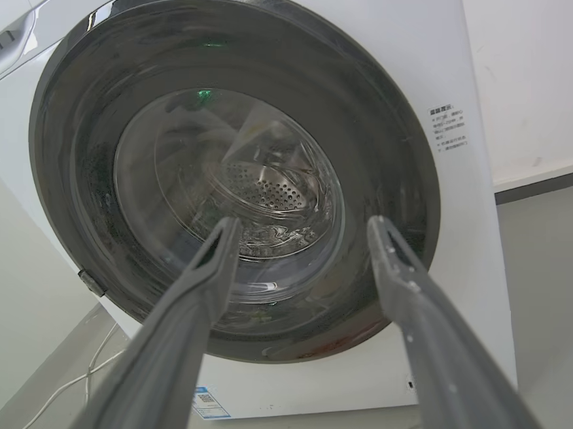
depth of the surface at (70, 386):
107.0 cm
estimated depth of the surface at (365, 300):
40.8 cm
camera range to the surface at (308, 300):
45.7 cm
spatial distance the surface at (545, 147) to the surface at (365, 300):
78.0 cm
